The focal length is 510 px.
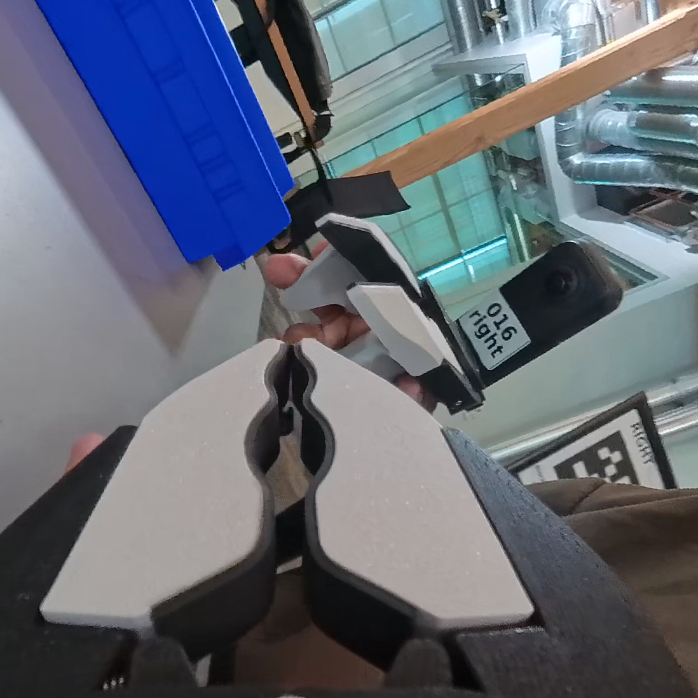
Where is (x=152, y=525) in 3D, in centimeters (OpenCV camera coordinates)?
(-3.0, 2.6, 7.1)

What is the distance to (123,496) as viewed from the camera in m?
0.076

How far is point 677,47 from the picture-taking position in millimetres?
2839

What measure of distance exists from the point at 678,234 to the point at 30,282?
13.403 feet

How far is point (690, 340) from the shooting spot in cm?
333.1

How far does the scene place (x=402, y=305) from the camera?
0.201 m

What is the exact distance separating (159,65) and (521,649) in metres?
0.436

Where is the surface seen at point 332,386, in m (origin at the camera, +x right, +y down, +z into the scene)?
(-0.005, 0.008, 0.106)

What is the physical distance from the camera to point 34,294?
229 millimetres

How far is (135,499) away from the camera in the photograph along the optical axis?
0.075 m

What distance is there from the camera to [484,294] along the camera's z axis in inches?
168.70

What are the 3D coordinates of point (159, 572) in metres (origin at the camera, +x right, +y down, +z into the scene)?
(-0.026, 0.030, 0.065)

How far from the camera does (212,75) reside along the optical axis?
0.383 meters

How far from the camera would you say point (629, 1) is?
12.667ft
